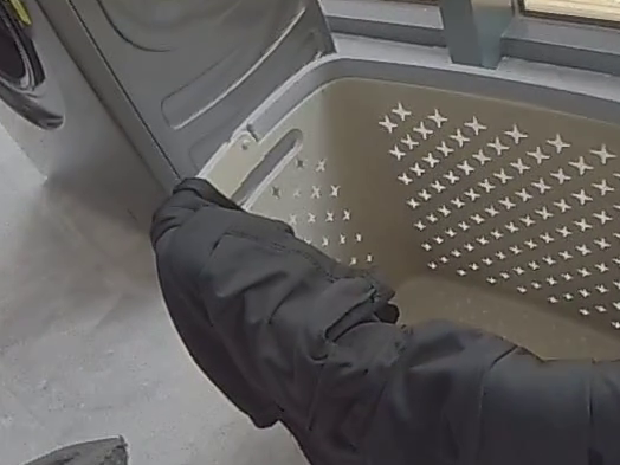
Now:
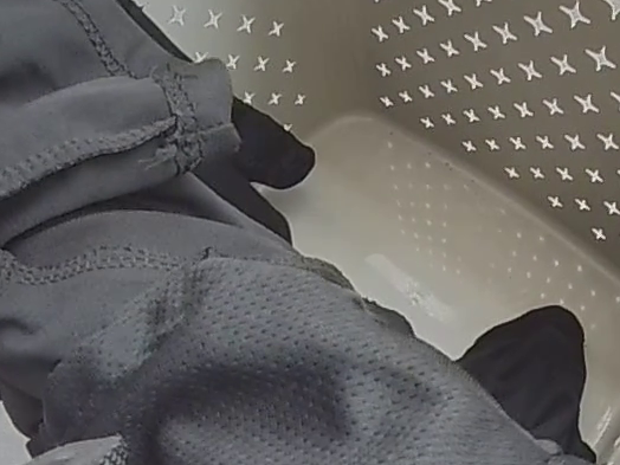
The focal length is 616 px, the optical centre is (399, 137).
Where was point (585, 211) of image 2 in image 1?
[570, 301]
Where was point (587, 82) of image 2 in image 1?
[541, 227]
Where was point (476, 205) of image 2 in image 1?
[505, 315]
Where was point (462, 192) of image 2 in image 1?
[494, 309]
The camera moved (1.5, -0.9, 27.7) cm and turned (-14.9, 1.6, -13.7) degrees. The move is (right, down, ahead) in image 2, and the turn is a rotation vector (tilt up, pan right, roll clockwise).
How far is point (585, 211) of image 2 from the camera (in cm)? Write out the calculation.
Match in image 1: (570, 301)
Lens distortion: small
Corrected for the turn = (570, 301) rotated by (14.9, -1.6, 13.7) degrees = (522, 170)
Shift in x = 522 − 585 = -63 px
Pixels from centre = 522 − 399 = 123 px
Depth = (focal length × move right − pixels from centre × move ahead) ÷ shift = (616 × 1.5 − 123 × 27.7) ÷ (-63) = (924 − 3407.1) ÷ (-63) = -2483.1 ÷ (-63) = 39.4 cm
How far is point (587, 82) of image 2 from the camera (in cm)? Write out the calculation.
Match in image 1: (541, 227)
Lens distortion: small
Corrected for the turn = (541, 227) rotated by (14.9, -1.6, 13.7) degrees = (516, 96)
Shift in x = 516 − 587 = -71 px
Pixels from centre = 516 − 399 = 117 px
Depth = (focal length × move right − pixels from centre × move ahead) ÷ shift = (616 × 1.5 − 117 × 27.7) ÷ (-71) = (924 − 3240.9) ÷ (-71) = -2316.9 ÷ (-71) = 32.6 cm
